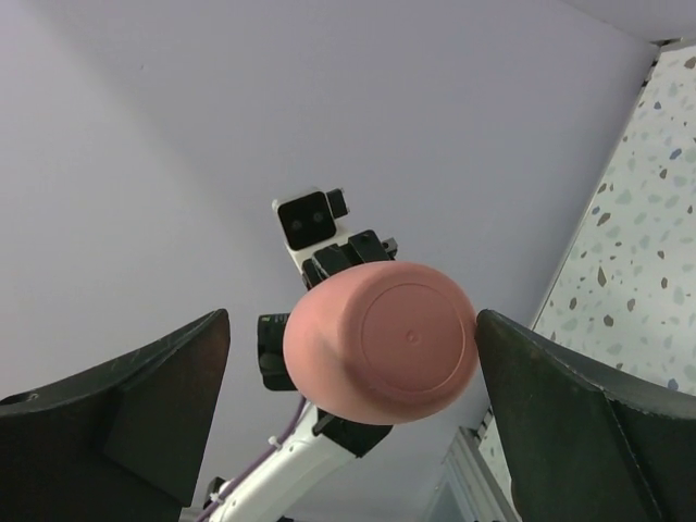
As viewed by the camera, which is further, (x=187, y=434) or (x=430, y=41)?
(x=430, y=41)

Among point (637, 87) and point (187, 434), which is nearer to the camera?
point (187, 434)

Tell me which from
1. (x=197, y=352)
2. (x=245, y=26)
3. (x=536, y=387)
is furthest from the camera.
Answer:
(x=245, y=26)

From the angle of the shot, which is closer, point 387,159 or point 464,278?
point 387,159

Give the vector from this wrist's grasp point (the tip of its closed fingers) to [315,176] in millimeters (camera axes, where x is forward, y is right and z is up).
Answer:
(503, -61, 156)

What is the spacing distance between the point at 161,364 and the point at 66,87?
646 millimetres

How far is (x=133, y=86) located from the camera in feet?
1.912

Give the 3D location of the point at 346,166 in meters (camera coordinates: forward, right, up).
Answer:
(0.654, -0.016, 0.154)

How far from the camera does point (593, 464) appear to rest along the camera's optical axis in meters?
0.073

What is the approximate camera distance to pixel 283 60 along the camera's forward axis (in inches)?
23.47

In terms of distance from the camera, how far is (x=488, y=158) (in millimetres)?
677

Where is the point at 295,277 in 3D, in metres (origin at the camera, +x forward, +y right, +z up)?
(0.696, -0.100, -0.017)

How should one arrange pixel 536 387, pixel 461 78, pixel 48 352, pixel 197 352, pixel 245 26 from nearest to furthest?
pixel 536 387, pixel 197 352, pixel 245 26, pixel 461 78, pixel 48 352

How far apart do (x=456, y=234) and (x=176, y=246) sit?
1.465 ft

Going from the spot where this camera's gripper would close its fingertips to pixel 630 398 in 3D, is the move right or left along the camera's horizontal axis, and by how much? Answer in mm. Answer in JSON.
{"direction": "right", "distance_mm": 47}

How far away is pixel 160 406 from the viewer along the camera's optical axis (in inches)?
3.89

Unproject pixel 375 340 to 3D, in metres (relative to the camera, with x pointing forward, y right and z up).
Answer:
(0.144, 0.006, -0.025)

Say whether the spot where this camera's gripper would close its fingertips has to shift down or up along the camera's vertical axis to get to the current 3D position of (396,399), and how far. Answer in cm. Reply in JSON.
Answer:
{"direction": "down", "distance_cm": 2.6}

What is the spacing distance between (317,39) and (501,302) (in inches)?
20.52

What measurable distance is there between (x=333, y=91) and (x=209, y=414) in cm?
57.2

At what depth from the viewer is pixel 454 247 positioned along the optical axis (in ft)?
2.354

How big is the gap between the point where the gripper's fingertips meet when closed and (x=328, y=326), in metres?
0.009

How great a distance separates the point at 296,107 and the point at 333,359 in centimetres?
54.6

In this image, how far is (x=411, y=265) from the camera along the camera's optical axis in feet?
0.496

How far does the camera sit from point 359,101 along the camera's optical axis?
24.65 inches

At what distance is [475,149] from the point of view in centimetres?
67.0

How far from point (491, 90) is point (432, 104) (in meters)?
0.093
